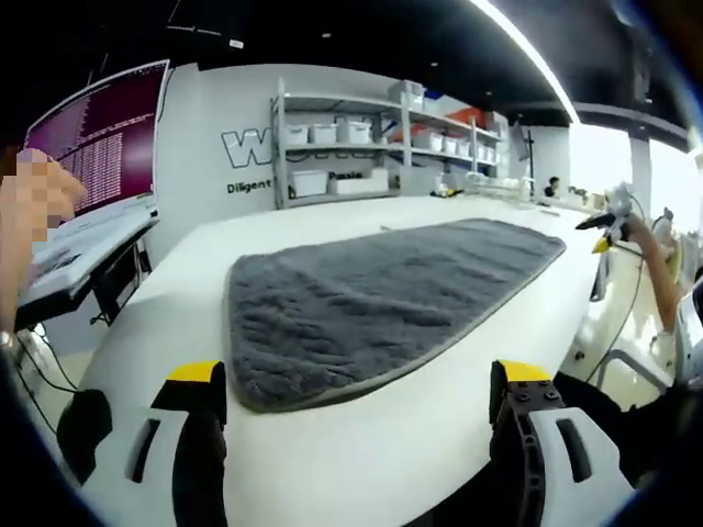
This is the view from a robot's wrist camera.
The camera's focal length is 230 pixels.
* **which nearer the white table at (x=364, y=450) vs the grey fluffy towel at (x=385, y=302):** the white table
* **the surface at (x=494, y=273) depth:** 28.7cm
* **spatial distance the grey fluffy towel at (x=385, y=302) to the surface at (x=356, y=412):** 12.7cm
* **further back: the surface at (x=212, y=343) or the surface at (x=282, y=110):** the surface at (x=282, y=110)
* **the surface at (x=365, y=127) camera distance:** 230.0cm
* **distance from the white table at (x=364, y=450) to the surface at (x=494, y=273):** 28.2cm
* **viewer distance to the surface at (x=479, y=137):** 363.2cm
